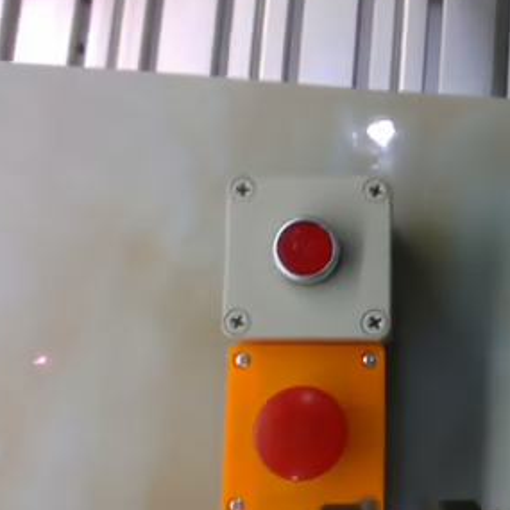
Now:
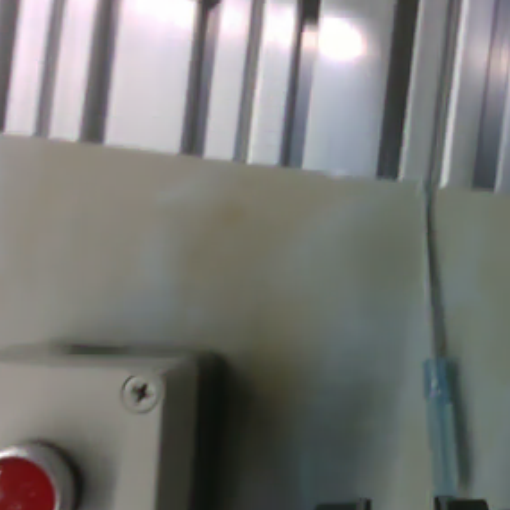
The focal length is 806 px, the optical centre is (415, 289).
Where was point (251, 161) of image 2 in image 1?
[401, 90]
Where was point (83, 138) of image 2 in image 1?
[283, 80]
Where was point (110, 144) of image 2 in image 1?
[302, 83]
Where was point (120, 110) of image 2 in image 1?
[309, 60]
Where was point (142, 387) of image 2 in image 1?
[375, 187]
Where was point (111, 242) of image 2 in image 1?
[306, 149]
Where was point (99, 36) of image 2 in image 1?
[292, 12]
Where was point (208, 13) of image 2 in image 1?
out of view
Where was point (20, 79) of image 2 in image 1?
[238, 43]
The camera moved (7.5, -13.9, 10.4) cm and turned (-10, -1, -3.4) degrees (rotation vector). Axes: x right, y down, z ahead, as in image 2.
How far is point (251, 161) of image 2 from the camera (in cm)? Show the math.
Same point in image 1: (401, 90)
Lens distortion: small
Corrected for the turn = (401, 90) rotated by (10, 1, 3.4) degrees = (432, -68)
Disparity in y = -68 − 161 = -229 px
Pixels from centre = -68 − 289 = -357 px
Depth = (focal length × move down − pixels from centre × move ahead) / disparity = (806 × (-13.9) − (-357) × 10.4) / (-229) = (-11203.4 − (-3712.8)) / (-229) = -7490.6 / (-229) = 32.7 cm
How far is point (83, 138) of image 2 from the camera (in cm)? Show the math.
Same point in image 1: (283, 80)
Lens distortion: small
Corrected for the turn = (283, 80) rotated by (10, 1, 3.4) degrees = (307, -86)
Disparity in x = 307 − 83 = 224 px
Pixels from centre = 307 − 415 = -108 px
Depth = (focal length × move right − pixels from centre × move ahead) / disparity = (806 × 7.5 − (-108) × 10.4) / 224 = (6045 − (-1123.2)) / 224 = 7168.2 / 224 = 32.0 cm
